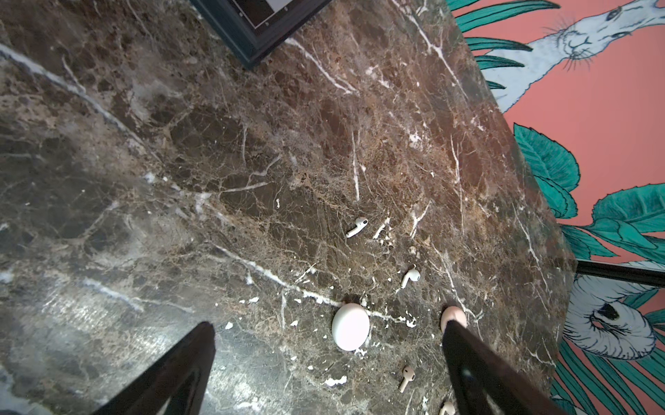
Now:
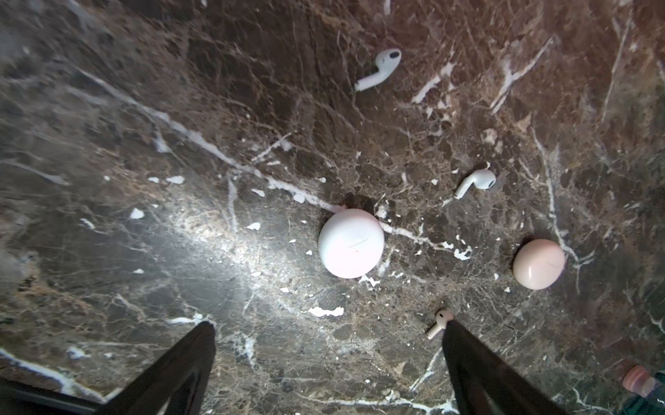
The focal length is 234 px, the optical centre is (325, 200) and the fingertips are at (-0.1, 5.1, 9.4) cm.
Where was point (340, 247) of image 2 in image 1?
[345, 329]
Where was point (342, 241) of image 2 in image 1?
[347, 325]
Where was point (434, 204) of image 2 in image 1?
[391, 293]
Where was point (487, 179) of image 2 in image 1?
[415, 275]
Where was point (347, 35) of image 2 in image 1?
[341, 211]
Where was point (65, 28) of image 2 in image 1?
[213, 226]
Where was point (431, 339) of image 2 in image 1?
[403, 392]
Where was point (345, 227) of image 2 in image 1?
[347, 315]
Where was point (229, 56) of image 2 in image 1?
[287, 228]
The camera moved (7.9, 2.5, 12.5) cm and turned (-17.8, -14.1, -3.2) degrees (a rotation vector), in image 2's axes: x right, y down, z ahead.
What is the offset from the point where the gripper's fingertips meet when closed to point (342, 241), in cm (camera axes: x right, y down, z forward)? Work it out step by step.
In image 1: (347, 325)
Lens distortion: small
With the camera's turn undone = (347, 325) rotated by (17.8, 14.1, 3.2) degrees = (398, 248)
Parallax in x = 398 − 342 = 56 px
Pixels from centre = 398 − 325 = 73 px
Depth = (focal length × move right − pixels from centre × move ahead) / parallax = (234 × 7.9 − 73 × 12.5) / 56 = (1848.6 − 912.5) / 56 = 936.1 / 56 = 16.7 cm
Right of the camera = (x − centre x) × depth / focal length = (342 − 325) × 16.7 / 234 = 1.2 cm
Down from the camera = (y − centre y) × depth / focal length = (241 − 200) × 16.7 / 234 = 2.9 cm
Offset = (right, down, depth) − fingertips = (1.2, 2.9, 16.7) − (-0.1, 5.1, 9.4) = (1.3, -2.2, 7.3) cm
Between the fingers? no
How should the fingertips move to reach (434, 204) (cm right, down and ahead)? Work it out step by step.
In image 1: (391, 293)
Lens distortion: small, but non-square pixels can throw off triangulation
Depth by eye ≈ 19.8 cm
Right of the camera = (x − centre x) × depth / focal length = (434 − 325) × 19.8 / 234 = 9.2 cm
Down from the camera = (y − centre y) × depth / focal length = (204 − 200) × 19.8 / 234 = 0.3 cm
Offset = (right, down, depth) − fingertips = (9.2, 0.3, 19.8) − (-0.1, 5.1, 9.4) = (9.3, -4.8, 10.4) cm
Between the fingers? no
